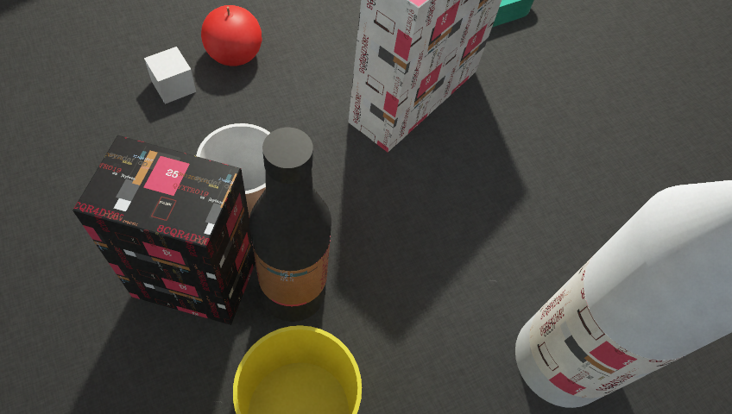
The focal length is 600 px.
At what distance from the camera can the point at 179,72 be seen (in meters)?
0.626

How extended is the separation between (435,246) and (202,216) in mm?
262

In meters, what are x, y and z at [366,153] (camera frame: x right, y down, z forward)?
(0.000, -0.058, 0.642)

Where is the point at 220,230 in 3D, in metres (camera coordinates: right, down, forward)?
(-0.102, 0.017, 0.419)

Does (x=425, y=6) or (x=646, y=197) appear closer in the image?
(x=425, y=6)

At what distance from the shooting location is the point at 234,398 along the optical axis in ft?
1.352

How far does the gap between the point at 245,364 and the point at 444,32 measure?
0.340 m

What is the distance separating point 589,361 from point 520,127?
0.319 meters

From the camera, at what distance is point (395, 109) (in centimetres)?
58.2

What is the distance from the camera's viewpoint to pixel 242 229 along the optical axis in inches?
18.90

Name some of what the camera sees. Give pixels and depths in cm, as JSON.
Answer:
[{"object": "cube", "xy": [170, 74], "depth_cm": 62.4}, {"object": "bottle", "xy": [290, 229], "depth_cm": 40.5}, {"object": "box", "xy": [171, 227], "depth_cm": 40.0}]

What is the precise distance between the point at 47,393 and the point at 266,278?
21.1 cm

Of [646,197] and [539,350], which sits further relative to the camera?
[646,197]

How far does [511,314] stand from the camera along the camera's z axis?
22.23 inches

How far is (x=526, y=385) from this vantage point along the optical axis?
532 mm

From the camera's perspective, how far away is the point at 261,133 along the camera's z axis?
534mm

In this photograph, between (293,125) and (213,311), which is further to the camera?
(293,125)

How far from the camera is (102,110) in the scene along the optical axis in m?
0.637
